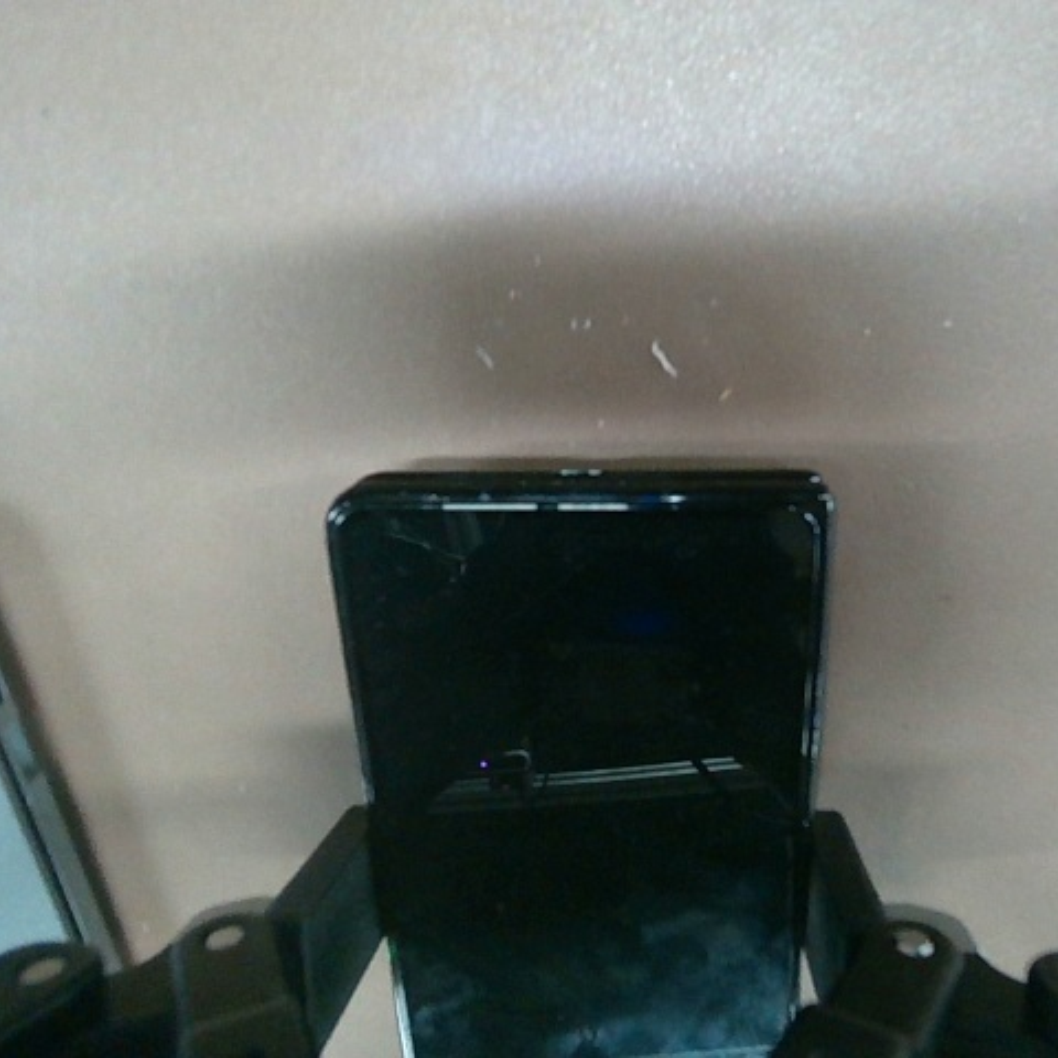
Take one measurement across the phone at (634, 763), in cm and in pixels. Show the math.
Actual size ≈ 7.0 cm
Opposite edges: (364, 763), (814, 763)
Size in the image = 814 − 364 = 450 px
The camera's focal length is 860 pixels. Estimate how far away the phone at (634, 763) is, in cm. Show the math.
Distance from the camera = focal length × actual size ÷ size in the image = 860 × 7.0 ÷ 450 = 13.4 cm
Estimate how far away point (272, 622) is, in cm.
15.2
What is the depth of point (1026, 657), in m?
0.146
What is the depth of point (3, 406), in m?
0.141
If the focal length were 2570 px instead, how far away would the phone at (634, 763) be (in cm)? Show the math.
Distance from the camera = focal length × actual size ÷ size in the image = 2570 × 7.0 ÷ 450 = 40.0 cm
